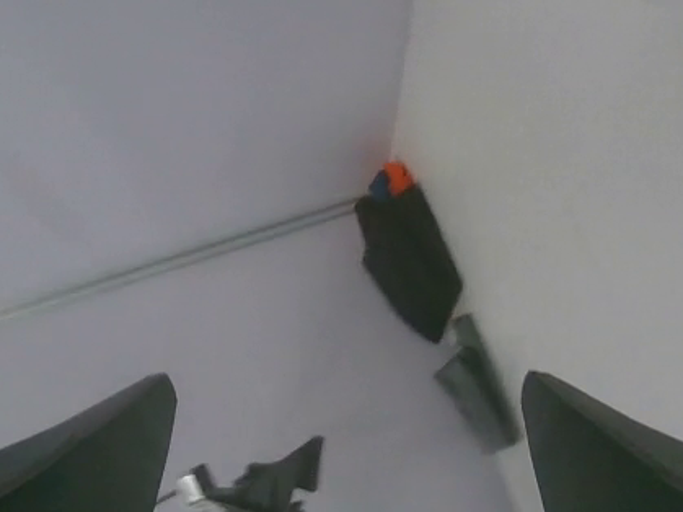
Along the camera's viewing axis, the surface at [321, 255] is 1222 mm out.
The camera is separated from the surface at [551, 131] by 552 mm.
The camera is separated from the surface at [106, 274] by 1172 mm.
